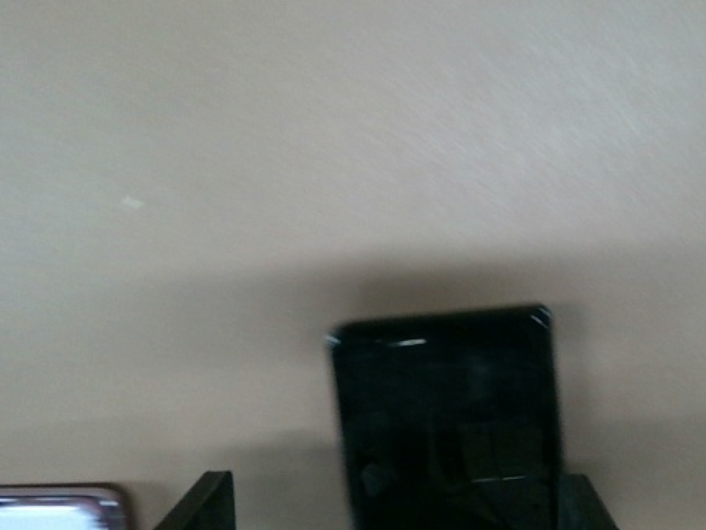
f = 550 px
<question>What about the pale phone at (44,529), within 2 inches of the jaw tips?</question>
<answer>no</answer>
